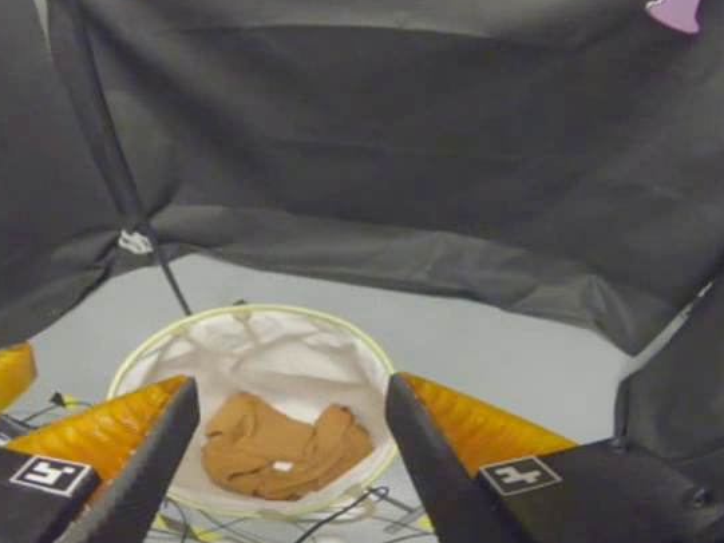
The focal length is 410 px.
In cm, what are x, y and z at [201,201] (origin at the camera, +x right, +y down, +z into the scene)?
(-45.0, -22.8, 107.3)

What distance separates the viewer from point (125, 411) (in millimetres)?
111

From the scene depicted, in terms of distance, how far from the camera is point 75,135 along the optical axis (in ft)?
2.41

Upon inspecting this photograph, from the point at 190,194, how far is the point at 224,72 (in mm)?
445

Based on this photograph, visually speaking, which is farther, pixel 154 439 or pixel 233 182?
pixel 233 182

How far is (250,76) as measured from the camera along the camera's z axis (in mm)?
744

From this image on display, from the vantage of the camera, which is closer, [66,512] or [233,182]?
[66,512]

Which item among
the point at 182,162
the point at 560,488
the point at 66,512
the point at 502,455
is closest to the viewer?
the point at 66,512

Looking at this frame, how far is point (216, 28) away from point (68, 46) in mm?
327

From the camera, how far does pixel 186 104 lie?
794 mm

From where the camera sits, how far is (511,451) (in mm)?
98

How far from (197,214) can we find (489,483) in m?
1.15

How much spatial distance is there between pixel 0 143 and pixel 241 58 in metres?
0.66

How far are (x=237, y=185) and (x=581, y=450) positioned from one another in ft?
3.47

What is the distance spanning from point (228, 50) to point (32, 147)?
0.57 m

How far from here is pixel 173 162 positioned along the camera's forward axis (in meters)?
0.95

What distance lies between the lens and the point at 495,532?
62mm

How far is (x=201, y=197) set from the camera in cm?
106.0

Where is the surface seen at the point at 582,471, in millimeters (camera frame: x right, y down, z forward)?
(58, 55, 73)

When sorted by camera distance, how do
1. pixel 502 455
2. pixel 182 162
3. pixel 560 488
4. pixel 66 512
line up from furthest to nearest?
pixel 182 162, pixel 502 455, pixel 560 488, pixel 66 512

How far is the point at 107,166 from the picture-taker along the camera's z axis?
0.86 m

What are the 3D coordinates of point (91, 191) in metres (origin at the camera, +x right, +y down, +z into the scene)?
(-0.727, -0.251, 0.906)

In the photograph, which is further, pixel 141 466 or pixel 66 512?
pixel 141 466
